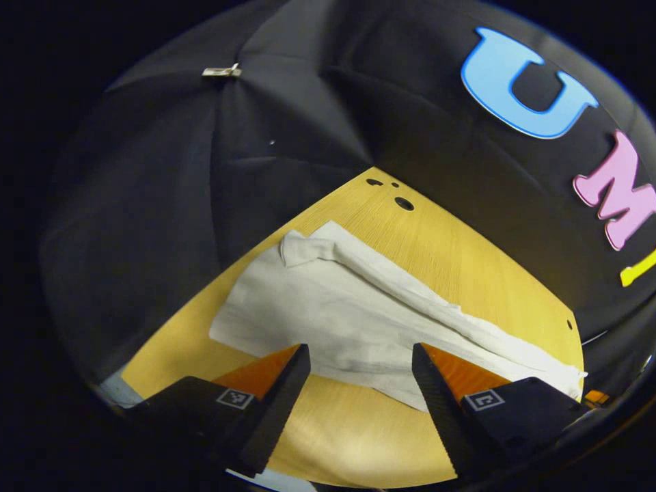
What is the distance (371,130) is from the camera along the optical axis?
511 mm

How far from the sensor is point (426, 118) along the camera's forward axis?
0.407 metres

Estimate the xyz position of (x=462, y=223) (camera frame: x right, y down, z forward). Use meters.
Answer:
(0.397, -0.078, 0.556)

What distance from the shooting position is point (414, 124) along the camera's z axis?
17.17 inches

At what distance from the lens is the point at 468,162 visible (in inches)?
16.88

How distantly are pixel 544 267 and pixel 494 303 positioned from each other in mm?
377

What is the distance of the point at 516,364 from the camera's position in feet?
0.659

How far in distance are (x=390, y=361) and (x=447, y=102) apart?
569mm

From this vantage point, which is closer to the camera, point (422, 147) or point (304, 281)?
point (304, 281)

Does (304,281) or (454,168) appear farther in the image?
(454,168)

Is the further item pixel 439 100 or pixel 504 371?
pixel 439 100

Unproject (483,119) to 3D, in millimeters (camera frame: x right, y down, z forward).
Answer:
(332, -333, 319)

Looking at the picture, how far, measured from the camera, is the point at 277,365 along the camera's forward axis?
0.339 feet

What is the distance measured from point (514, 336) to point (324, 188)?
702mm

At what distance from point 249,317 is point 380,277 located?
160 millimetres

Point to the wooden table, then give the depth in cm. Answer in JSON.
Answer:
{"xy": [466, 260], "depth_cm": 41.5}

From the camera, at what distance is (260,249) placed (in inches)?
9.84

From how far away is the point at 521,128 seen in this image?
26.1 cm
